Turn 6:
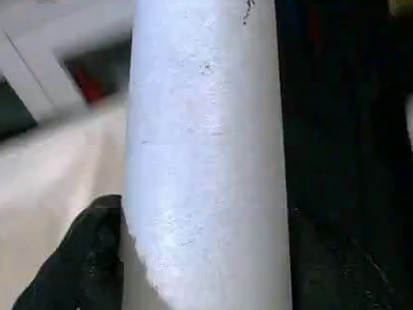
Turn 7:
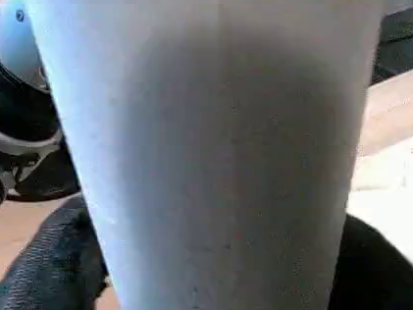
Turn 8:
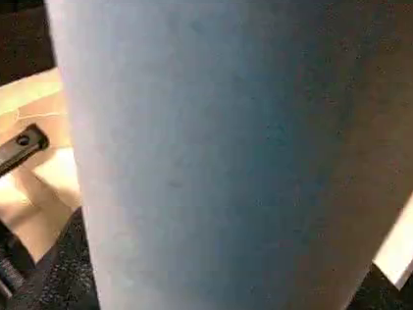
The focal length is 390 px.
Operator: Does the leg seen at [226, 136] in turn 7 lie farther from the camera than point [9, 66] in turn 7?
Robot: no
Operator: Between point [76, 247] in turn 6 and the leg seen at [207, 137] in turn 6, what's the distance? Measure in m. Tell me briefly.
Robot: 0.04 metres
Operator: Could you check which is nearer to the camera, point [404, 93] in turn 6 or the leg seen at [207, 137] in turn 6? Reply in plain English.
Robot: The leg seen at [207, 137] in turn 6, by the look of it.
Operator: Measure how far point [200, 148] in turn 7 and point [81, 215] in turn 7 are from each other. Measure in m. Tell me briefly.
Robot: Close to 0.05 metres.
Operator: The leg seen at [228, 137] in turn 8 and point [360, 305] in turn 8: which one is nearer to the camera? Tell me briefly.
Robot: The leg seen at [228, 137] in turn 8, it seems.
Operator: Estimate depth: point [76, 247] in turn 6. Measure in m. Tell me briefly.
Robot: 0.08 metres.
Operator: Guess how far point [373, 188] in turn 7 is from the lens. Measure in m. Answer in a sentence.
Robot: It's roughly 0.35 metres from the lens.
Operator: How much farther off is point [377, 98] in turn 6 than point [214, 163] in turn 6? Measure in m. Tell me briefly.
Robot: 0.36 metres, approximately.
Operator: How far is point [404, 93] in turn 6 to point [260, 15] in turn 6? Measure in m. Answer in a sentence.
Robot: I'd say 0.38 metres.
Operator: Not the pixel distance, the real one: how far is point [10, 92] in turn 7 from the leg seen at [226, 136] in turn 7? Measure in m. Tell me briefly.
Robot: ~0.23 metres
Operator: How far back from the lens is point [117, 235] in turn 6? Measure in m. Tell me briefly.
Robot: Somewhere near 0.09 metres.
